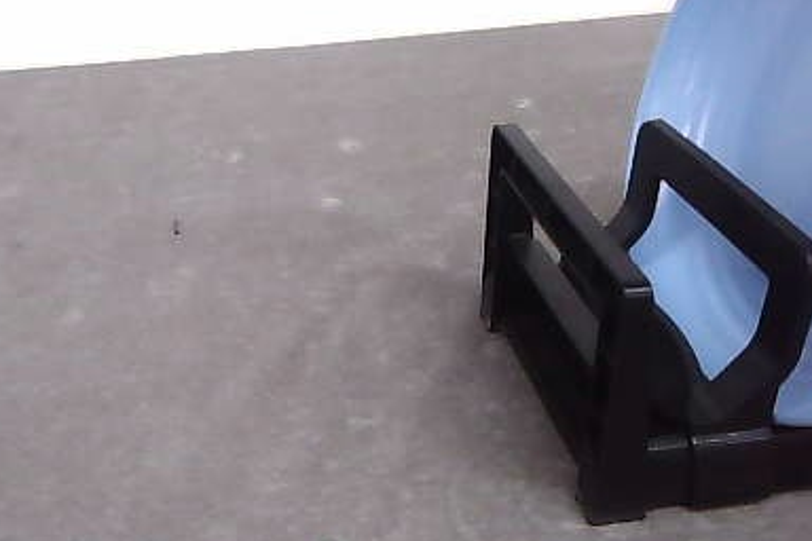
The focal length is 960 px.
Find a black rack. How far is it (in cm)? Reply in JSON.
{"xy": [658, 434], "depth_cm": 27.7}
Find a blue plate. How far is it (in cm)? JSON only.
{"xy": [800, 64], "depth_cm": 33.4}
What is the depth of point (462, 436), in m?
0.318
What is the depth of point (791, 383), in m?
0.280
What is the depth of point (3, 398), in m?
0.354
